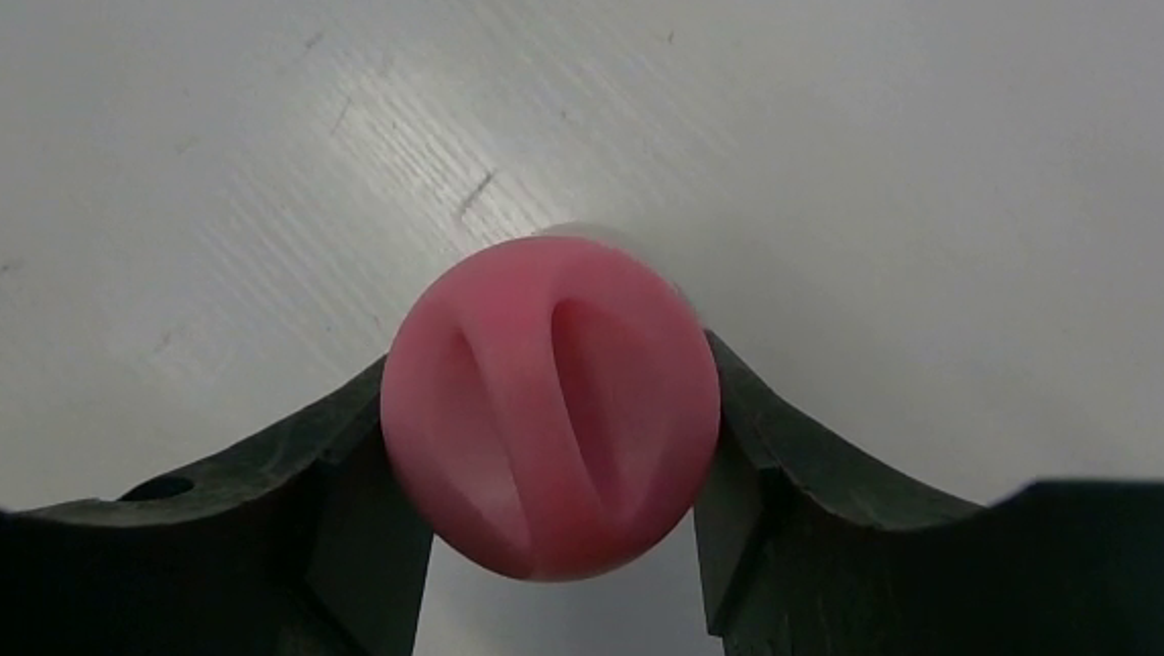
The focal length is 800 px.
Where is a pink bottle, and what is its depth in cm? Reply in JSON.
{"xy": [550, 386], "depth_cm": 9.5}
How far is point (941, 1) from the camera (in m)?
0.221
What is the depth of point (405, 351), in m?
0.102
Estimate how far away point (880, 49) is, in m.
0.220
